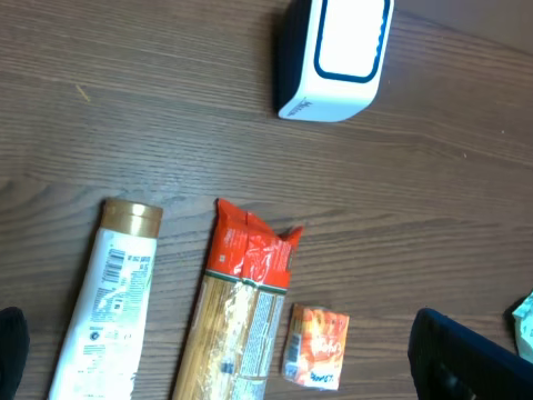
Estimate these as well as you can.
up-down alignment to the tube seen at (99, 357), tool frame: down 164 mm
the tube seen at (99, 357) horizontal offset from tool tip: left 90 mm
